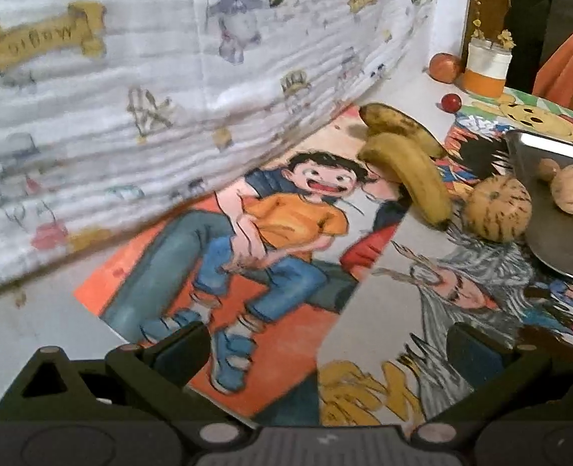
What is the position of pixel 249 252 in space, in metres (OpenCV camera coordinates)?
(-0.026, 0.014, 0.256)

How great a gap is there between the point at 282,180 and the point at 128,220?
5.91 inches

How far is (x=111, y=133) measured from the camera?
0.606ft

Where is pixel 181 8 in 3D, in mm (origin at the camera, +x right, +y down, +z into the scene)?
(-64, -128, 179)

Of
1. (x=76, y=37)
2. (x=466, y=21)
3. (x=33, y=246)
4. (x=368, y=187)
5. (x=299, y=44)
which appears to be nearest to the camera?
(x=76, y=37)

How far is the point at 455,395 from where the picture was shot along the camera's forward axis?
0.539 feet

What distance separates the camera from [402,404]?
0.539 feet

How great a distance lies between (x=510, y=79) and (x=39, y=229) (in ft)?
3.39

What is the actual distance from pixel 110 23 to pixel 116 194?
0.326 feet

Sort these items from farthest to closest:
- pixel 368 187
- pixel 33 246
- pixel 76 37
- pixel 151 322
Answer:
pixel 368 187 → pixel 151 322 → pixel 33 246 → pixel 76 37

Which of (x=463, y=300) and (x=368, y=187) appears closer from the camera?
(x=463, y=300)

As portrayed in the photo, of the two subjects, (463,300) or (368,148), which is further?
(368,148)

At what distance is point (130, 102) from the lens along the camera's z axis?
0.608 ft

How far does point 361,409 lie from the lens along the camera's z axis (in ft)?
0.54

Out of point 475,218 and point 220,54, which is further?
point 475,218

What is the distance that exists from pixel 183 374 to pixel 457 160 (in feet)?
1.22

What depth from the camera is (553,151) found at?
0.41 m

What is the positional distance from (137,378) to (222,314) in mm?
138

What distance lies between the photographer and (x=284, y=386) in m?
0.18

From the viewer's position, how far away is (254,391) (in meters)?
0.18

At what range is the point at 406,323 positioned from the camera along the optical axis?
20.5 cm

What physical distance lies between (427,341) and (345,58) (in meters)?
0.28

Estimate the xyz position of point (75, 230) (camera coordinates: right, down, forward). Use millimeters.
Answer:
(-124, -2, 193)
